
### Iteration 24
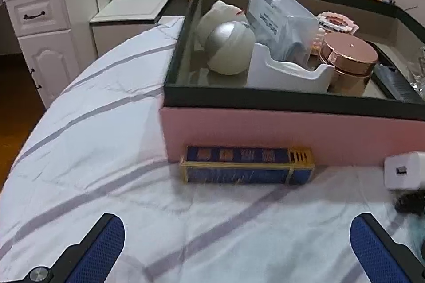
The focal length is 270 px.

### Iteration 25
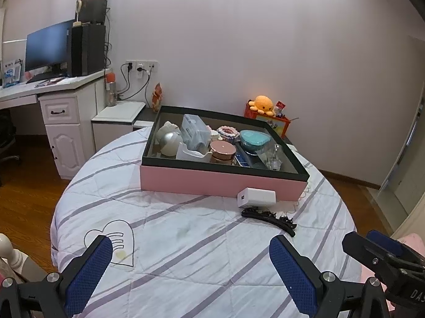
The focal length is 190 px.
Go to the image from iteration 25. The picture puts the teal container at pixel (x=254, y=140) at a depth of 371 millimetres.
